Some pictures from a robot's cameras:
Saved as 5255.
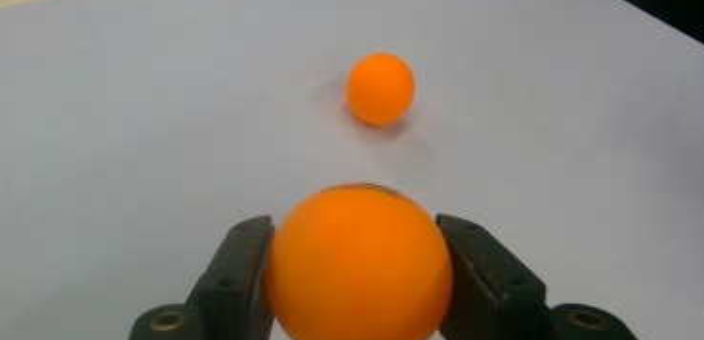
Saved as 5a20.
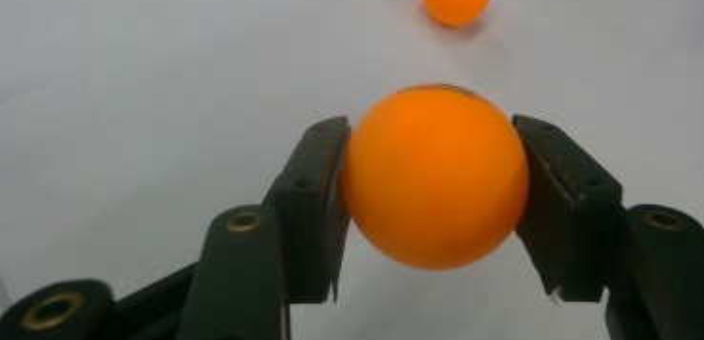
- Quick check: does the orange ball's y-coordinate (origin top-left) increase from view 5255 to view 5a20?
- No.
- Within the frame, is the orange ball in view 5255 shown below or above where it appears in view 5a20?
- Below.
